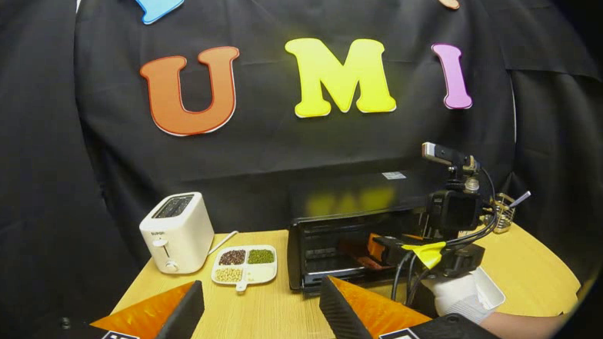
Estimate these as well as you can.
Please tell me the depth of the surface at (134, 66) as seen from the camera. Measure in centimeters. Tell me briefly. The depth is 54.8 centimeters.
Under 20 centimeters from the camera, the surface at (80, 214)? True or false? false
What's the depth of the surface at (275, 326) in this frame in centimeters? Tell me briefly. The surface at (275, 326) sits about 34.2 centimeters away.
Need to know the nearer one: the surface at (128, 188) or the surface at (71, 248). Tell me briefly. That would be the surface at (71, 248).
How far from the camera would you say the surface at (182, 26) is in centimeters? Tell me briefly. Depth: 56.4 centimeters.
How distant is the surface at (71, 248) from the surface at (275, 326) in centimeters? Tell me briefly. 60.1 centimeters
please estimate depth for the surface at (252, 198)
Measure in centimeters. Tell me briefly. 71.0 centimeters.
